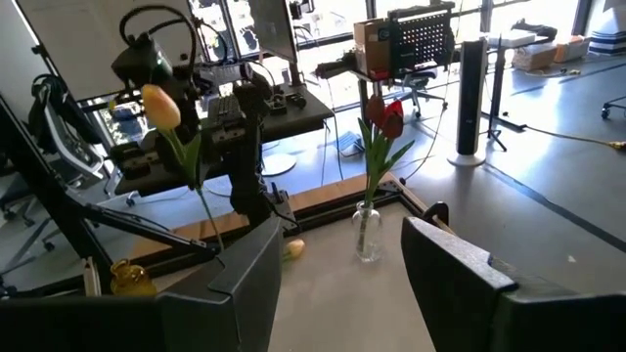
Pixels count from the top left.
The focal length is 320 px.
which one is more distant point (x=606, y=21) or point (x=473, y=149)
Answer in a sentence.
Between point (x=606, y=21) and point (x=473, y=149), the greater distance from the camera belongs to point (x=606, y=21).
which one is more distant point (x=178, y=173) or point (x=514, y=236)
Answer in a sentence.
Between point (x=178, y=173) and point (x=514, y=236), the greater distance from the camera belongs to point (x=514, y=236).
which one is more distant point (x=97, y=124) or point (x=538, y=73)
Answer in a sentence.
Between point (x=97, y=124) and point (x=538, y=73), the greater distance from the camera belongs to point (x=538, y=73).
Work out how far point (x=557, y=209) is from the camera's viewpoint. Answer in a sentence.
The depth of point (x=557, y=209) is 1.92 m.
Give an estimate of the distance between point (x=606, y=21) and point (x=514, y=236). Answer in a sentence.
Taking depth into account, point (x=606, y=21) and point (x=514, y=236) are 4.01 m apart.
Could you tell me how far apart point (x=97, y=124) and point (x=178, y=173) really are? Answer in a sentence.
Point (x=97, y=124) and point (x=178, y=173) are 3.31 m apart.
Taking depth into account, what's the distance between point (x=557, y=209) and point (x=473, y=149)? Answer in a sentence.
The distance of point (x=557, y=209) from point (x=473, y=149) is about 0.82 m.
